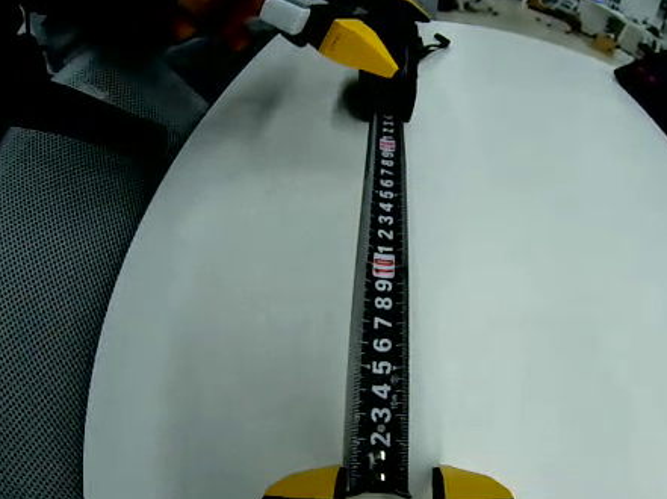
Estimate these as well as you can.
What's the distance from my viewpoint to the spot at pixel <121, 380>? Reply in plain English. Measured from the camera, the spot at pixel <121, 380> is 153 millimetres away.
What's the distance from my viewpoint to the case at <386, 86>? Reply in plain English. Measured from the camera, the case at <386, 86> is 227 millimetres away.
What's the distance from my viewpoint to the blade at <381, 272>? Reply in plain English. Measured from the camera, the blade at <381, 272> is 152 millimetres away.
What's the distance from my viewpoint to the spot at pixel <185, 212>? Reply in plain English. Measured from the camera, the spot at pixel <185, 212> is 217 millimetres away.
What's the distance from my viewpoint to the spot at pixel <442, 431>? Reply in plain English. Measured from the camera, the spot at pixel <442, 431> is 115 millimetres away.
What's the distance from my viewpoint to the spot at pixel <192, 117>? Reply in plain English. Measured from the camera, the spot at pixel <192, 117> is 309 millimetres away.
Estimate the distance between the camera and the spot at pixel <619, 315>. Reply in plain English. The z-distance from the camera to the spot at pixel <619, 315> is 127 millimetres.
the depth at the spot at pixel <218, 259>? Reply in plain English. The spot at pixel <218, 259> appears at a camera distance of 186 millimetres.
